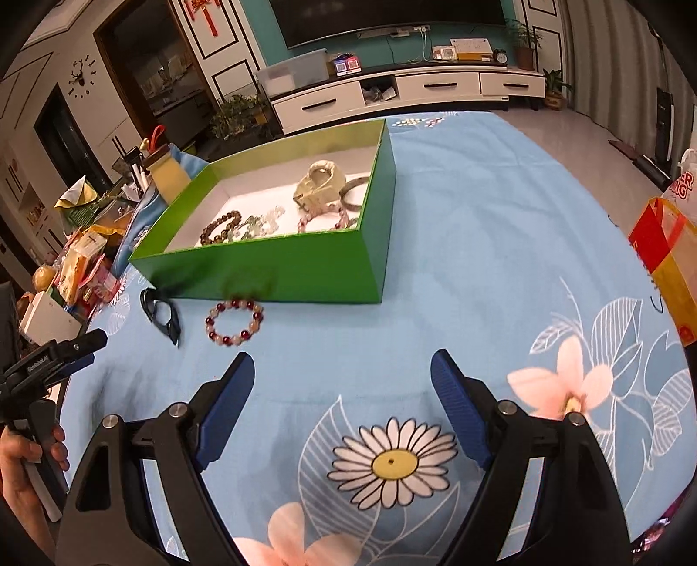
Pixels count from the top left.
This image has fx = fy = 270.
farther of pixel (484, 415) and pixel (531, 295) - pixel (531, 295)
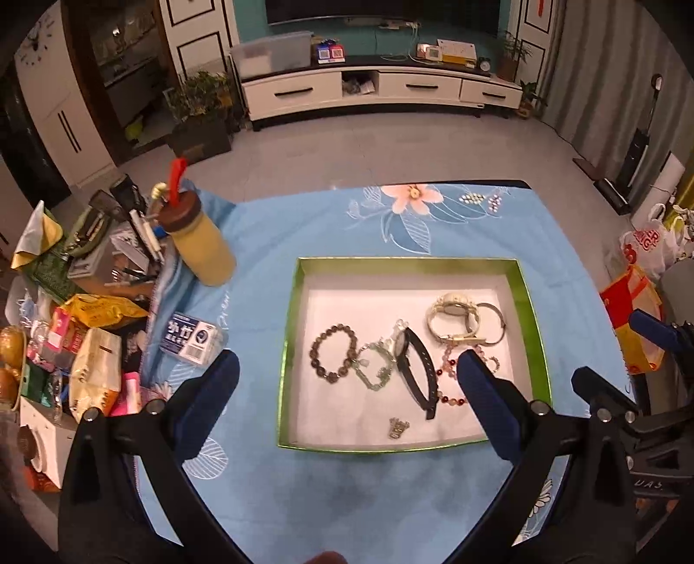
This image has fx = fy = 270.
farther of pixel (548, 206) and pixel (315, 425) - pixel (548, 206)
